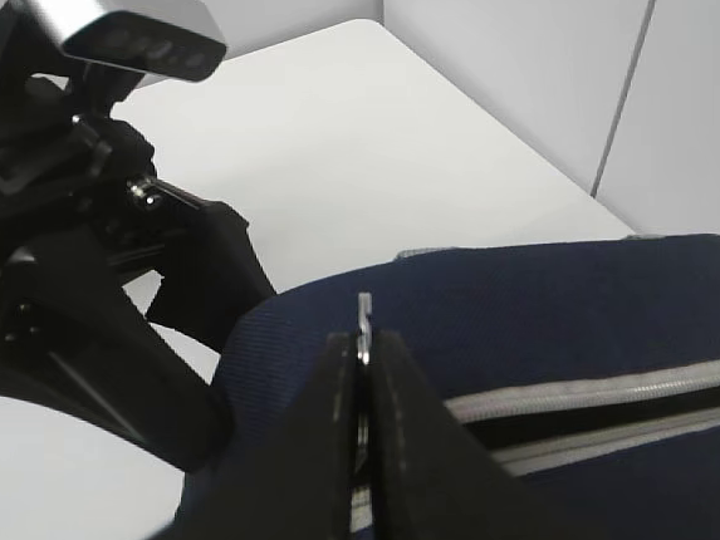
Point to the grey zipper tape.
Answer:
[592,397]

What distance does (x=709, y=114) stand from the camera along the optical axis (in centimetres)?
41.0

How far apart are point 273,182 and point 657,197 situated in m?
0.334

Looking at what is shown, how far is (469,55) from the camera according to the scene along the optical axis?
0.645 m

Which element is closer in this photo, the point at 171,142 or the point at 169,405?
the point at 169,405

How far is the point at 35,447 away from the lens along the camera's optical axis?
0.424 metres

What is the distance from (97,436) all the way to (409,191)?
0.319 m

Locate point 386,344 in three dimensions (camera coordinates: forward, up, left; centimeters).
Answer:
(10.9, -1.3, -0.5)

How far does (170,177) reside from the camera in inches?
23.63

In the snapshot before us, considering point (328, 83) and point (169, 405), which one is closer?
point (169, 405)

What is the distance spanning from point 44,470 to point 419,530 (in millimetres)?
423

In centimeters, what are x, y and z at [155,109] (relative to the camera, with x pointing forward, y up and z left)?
(67.7, 17.6, 22.5)

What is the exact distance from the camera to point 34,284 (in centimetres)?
18.2

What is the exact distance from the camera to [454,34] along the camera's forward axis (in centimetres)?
65.4

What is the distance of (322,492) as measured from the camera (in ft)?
0.228

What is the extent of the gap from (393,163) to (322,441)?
1.723 ft

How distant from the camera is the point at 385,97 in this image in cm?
66.3

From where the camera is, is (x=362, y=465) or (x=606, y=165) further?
(x=606, y=165)
